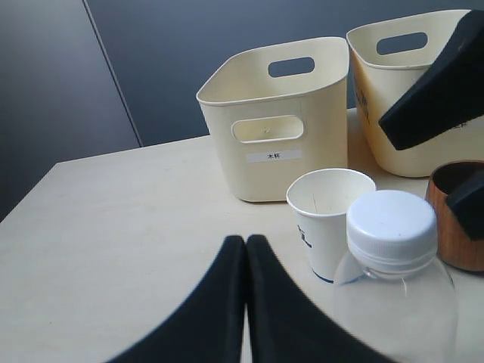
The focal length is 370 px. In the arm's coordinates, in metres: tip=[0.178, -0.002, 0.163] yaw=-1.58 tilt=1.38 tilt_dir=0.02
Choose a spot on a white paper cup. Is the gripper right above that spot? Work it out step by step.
White paper cup: pixel (329, 219)
Going straight down, the gripper lands: below the image
Error right in the image: about 0.053 m
Error up in the image: about 0.156 m
Image right, in the arm's axes = (cos(yaw), sin(yaw)) = (cos(-1.58), sin(-1.58)) = (-0.009, -1.000)
Image up, in the arm's axes = (-sin(yaw), cos(yaw)) = (1.000, -0.009)
Move = error right * image right + error up * image up = 0.053 * (-0.009, -1.000) + 0.156 * (1.000, -0.009) = (0.156, -0.054) m
New position = tip + move = (0.178, -0.002) + (0.156, -0.054) = (0.334, -0.056) m
Length of the move = sqrt(0.156^2 + (-0.054)^2) = 0.165 m
Lined up (within 0.02 m)? 0.165 >= 0.02, so no
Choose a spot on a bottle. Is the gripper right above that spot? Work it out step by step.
Bottle: pixel (391, 250)
Going straight down, the gripper lands: below the image
Error right in the image: about 0.061 m
Error up in the image: about 0.042 m
Image right, in the arm's axes = (cos(yaw), sin(yaw)) = (cos(-1.58), sin(-1.58)) = (-0.009, -1.000)
Image up, in the arm's axes = (-sin(yaw), cos(yaw)) = (1.000, -0.009)
Move = error right * image right + error up * image up = 0.061 * (-0.009, -1.000) + 0.042 * (1.000, -0.009) = (0.041, -0.061) m
New position = tip + move = (0.178, -0.002) + (0.041, -0.061) = (0.219, -0.063) m
Length of the move = sqrt(0.041^2 + (-0.061)^2) = 0.073 m
Lined up (within 0.02 m)? 0.073 >= 0.02, so no
